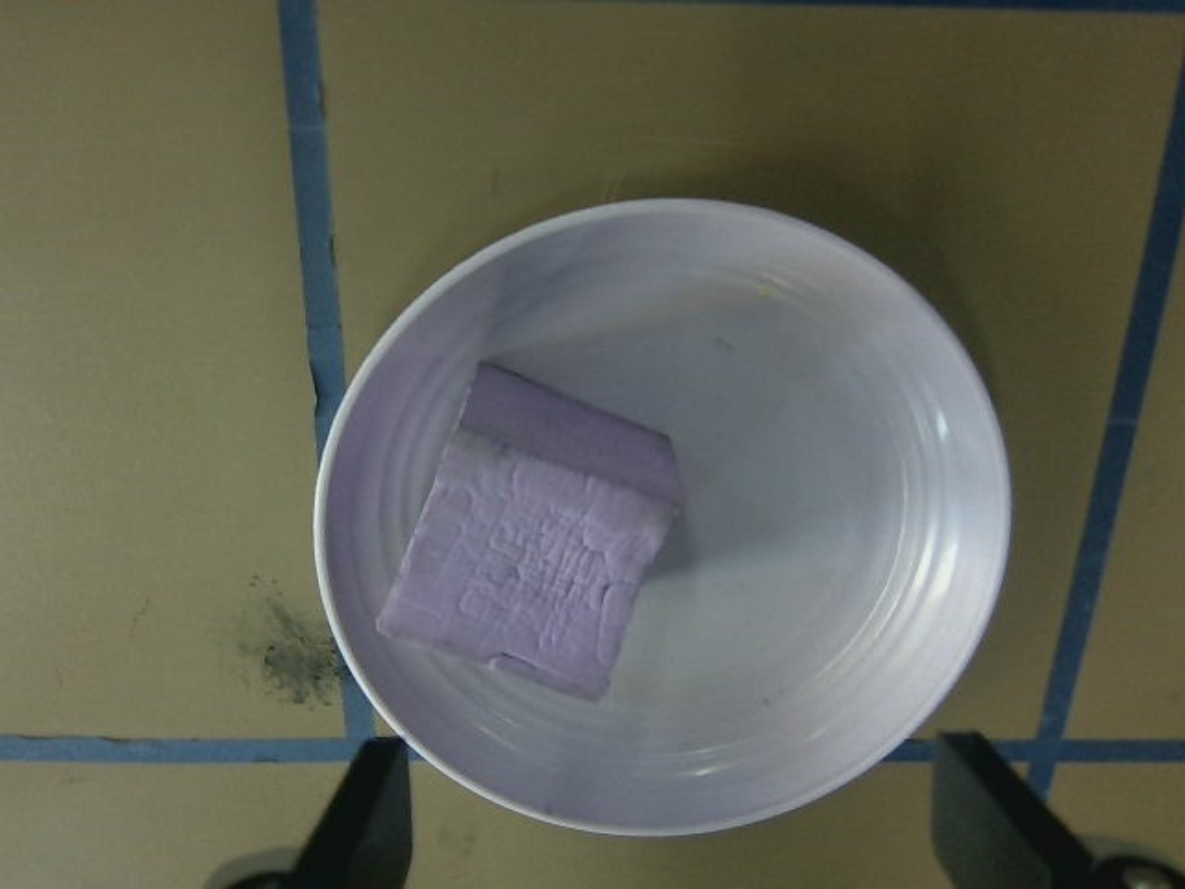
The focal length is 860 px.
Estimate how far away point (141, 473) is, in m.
0.264
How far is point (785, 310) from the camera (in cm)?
24.3
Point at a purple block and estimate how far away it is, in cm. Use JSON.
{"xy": [552, 504], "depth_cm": 20.5}
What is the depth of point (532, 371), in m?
0.250
